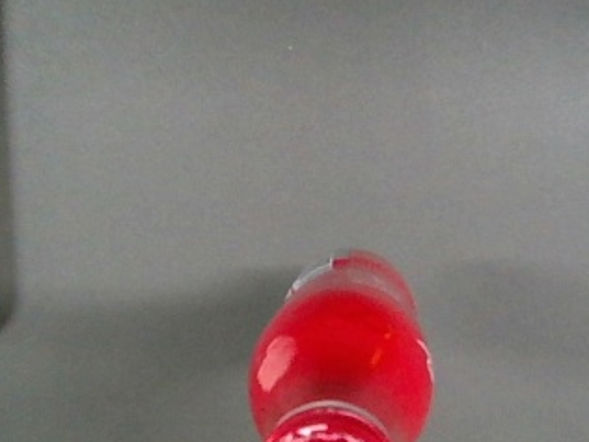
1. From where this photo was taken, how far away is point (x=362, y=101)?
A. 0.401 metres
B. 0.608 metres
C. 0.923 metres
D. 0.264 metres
A
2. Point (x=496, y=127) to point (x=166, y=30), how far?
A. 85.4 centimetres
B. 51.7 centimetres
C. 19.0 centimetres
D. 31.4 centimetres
C
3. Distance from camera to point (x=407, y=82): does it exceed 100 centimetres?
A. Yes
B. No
B
